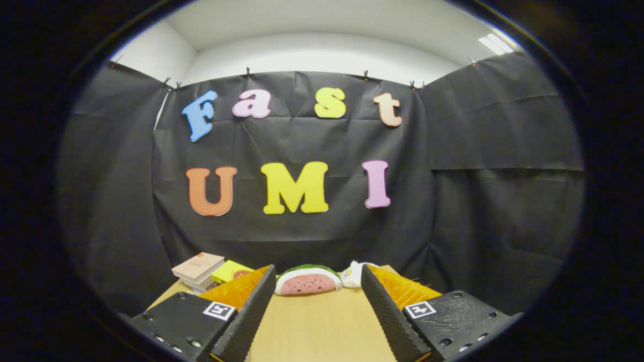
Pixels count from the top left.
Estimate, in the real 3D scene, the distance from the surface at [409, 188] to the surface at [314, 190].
599 millimeters
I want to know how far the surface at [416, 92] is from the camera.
1074 millimeters
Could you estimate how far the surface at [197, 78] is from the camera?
851 millimeters
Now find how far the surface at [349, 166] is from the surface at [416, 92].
915 millimeters
